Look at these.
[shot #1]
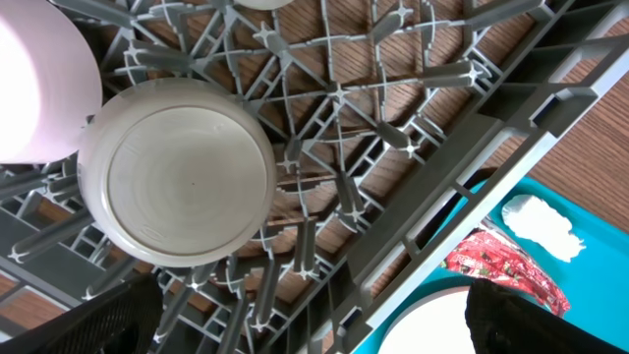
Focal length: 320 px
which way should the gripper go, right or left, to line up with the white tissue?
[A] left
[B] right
B
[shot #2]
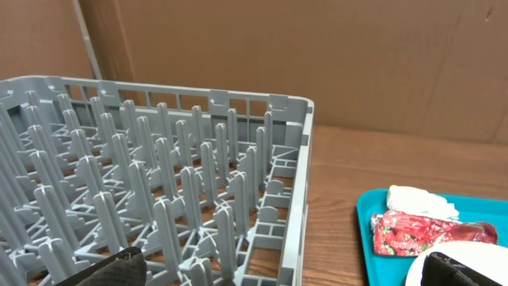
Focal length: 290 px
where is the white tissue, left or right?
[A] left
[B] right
B
